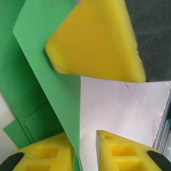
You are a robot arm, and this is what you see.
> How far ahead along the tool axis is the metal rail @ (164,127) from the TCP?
13.3 centimeters in the pointing direction.
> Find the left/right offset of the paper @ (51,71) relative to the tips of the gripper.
1.7 centimeters to the left.
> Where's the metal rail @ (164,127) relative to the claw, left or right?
Right, that's it.
